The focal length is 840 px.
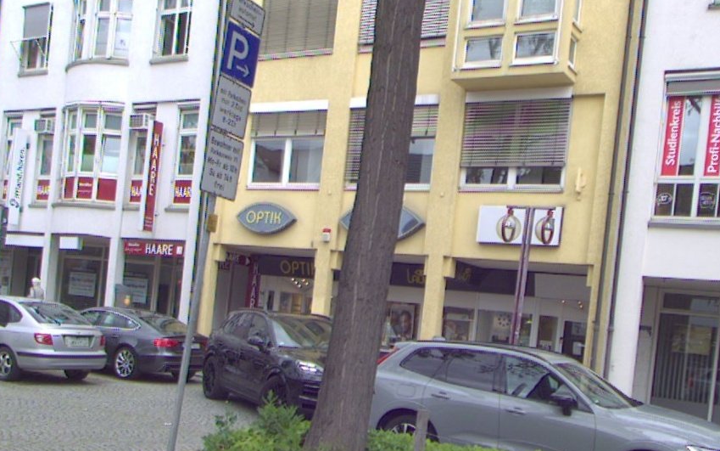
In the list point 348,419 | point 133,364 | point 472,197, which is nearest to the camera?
point 348,419

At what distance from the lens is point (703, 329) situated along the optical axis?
18768mm

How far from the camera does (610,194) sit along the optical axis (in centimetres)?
1753

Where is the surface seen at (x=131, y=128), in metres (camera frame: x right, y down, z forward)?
(-6.68, -2.65, 25.54)

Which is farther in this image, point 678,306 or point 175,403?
point 678,306

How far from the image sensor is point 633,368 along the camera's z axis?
16785 millimetres

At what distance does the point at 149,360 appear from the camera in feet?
54.6

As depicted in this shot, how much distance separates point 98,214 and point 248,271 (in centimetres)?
501

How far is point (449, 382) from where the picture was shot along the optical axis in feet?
32.1

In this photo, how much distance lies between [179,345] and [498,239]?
726 cm

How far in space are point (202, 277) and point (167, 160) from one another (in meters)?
3.71

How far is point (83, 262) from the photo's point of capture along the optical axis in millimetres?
32631

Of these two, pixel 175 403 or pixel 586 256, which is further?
pixel 586 256

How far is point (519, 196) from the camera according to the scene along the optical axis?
1879 cm

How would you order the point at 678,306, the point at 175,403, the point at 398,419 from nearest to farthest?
the point at 398,419, the point at 175,403, the point at 678,306

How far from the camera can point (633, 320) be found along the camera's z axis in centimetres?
1684

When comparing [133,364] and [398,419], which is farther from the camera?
[133,364]

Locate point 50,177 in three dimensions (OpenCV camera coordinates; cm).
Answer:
(-991, -140, 2774)

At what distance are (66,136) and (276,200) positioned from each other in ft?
27.6

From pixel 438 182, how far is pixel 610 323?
520 centimetres

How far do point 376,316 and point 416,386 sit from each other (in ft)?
9.42

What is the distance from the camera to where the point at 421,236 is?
1992cm

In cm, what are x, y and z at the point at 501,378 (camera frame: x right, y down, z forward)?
(163, 169, 947)
